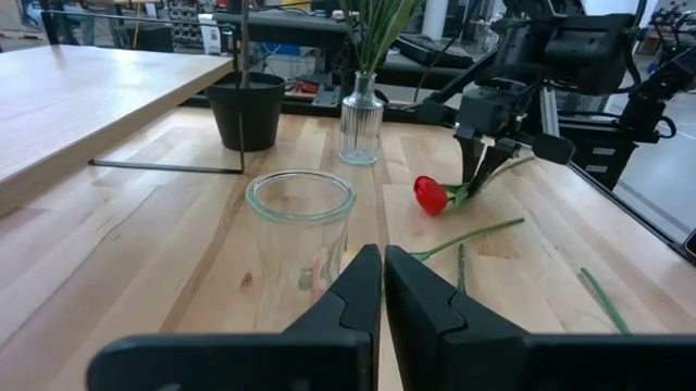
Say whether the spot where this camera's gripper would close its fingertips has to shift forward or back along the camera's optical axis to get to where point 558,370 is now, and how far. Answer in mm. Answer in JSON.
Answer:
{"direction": "back", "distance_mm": 74}

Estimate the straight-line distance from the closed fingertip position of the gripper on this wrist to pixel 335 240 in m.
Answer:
0.049

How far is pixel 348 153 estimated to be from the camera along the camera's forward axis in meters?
0.524

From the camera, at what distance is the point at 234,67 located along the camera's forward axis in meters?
0.412

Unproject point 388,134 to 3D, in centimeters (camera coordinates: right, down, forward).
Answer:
(6.8, -11.6, 63.4)

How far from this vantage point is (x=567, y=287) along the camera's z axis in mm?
319

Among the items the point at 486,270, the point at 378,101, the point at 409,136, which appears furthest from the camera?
the point at 409,136

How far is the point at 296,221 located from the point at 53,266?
278mm

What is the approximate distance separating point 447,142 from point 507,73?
24.7cm

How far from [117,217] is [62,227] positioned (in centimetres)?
4.6

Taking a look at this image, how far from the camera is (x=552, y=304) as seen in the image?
298 millimetres

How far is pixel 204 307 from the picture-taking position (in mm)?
270

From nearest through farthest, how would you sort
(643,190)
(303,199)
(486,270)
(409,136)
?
(303,199) → (486,270) → (409,136) → (643,190)

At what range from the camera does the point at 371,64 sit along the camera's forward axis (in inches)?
20.46

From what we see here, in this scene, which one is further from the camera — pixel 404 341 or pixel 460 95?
pixel 460 95

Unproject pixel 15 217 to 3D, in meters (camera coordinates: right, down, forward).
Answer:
(-0.331, 0.019, 0.344)

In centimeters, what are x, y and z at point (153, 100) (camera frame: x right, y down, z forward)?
(-13.3, -6.6, 23.6)

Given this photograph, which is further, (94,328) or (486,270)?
(486,270)

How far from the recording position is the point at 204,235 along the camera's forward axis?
0.344 meters

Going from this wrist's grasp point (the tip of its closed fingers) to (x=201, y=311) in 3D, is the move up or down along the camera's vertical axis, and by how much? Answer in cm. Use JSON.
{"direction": "down", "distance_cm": 6.7}

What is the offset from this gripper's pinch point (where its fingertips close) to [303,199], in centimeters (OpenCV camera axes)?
(-3.2, -1.9, 5.5)

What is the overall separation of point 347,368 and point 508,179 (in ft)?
1.745

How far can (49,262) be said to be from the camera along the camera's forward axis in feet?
0.974

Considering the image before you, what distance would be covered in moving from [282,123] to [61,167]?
495 millimetres

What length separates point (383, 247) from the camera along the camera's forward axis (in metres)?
0.344

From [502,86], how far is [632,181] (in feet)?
9.061

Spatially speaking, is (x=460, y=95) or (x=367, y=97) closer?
(x=367, y=97)
